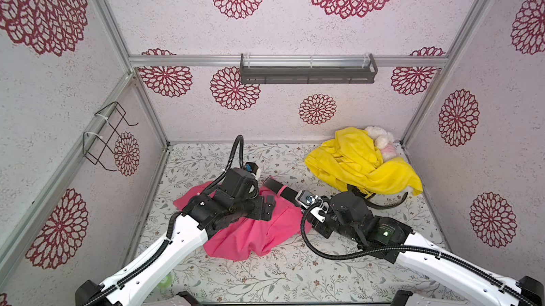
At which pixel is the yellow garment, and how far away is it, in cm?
(352, 159), 101.0 cm
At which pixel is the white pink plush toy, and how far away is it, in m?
(383, 139), 1.025 m
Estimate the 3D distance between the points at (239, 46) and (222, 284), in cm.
82.5
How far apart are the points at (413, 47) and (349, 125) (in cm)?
39.3
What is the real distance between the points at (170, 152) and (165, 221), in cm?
38.3
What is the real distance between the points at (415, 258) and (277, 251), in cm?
50.9
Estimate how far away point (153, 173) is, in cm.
118.2
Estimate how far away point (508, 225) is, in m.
0.739
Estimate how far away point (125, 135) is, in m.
0.959
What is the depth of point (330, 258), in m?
0.536
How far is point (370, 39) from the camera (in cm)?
90.2
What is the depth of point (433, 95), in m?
1.042
